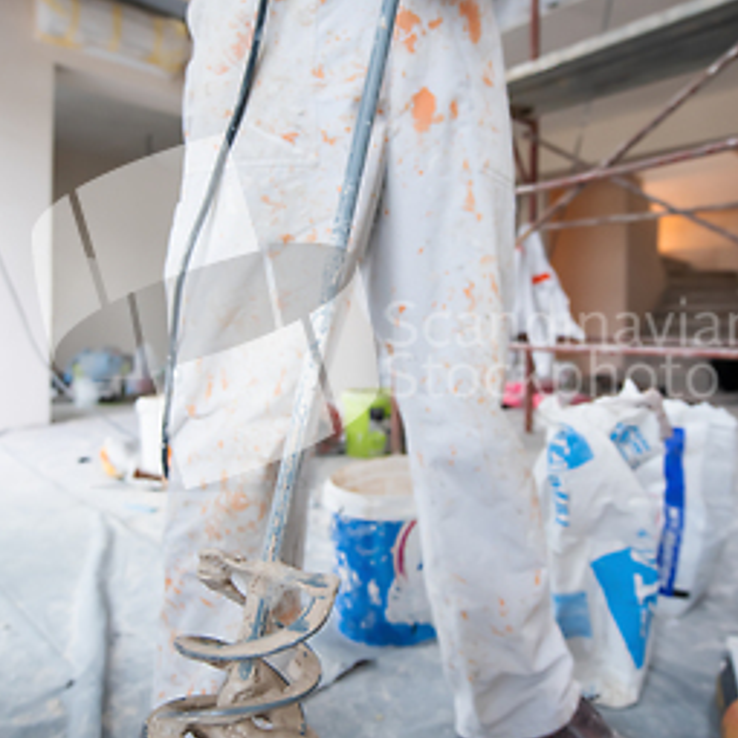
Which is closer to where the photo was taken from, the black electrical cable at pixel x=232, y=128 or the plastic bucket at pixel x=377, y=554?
the black electrical cable
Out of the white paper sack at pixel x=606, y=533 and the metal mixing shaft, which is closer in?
the metal mixing shaft
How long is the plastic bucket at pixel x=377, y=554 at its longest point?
277 mm
